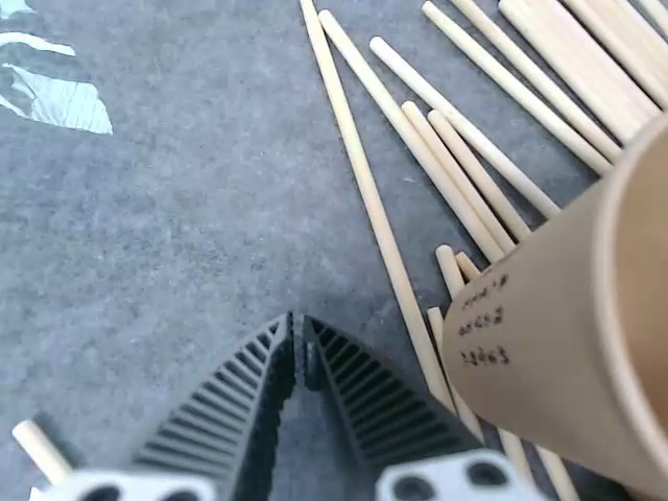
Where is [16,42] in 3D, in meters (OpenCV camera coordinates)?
(-0.112, -0.074, 0.166)

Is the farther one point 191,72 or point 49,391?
point 191,72

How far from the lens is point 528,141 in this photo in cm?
18.3

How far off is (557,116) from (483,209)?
5.6 centimetres

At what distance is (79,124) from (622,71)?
0.212 m

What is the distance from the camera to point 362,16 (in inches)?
7.40

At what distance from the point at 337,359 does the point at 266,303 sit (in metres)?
0.051

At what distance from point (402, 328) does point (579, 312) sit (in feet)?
0.286

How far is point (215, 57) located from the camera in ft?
0.573

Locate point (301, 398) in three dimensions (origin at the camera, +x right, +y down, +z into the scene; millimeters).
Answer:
(-10, 46, 148)

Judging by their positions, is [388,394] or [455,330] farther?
[455,330]

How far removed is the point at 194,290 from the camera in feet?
0.501

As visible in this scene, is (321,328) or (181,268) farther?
(181,268)

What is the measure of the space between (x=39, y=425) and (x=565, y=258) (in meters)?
0.146

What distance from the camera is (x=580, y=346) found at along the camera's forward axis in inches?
2.94

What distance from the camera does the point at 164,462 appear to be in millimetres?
80

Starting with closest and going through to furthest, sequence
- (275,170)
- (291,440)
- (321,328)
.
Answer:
1. (321,328)
2. (291,440)
3. (275,170)

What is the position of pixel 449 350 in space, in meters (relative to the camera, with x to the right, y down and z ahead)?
(0.037, 0.031, 0.149)

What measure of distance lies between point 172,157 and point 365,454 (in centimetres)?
12.2

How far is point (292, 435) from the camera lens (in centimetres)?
14.5

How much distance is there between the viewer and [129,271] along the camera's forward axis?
0.497 feet

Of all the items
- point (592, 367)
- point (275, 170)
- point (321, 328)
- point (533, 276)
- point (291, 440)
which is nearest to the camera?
point (592, 367)

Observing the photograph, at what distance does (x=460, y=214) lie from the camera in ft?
0.551
